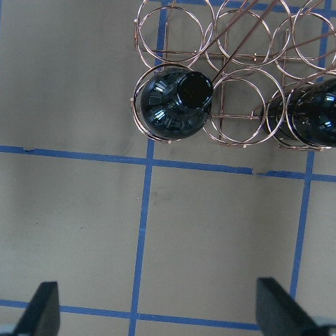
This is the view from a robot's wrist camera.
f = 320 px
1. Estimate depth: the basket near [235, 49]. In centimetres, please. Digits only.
47.2
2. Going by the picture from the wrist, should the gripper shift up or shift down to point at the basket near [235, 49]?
up
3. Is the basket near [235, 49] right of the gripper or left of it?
right
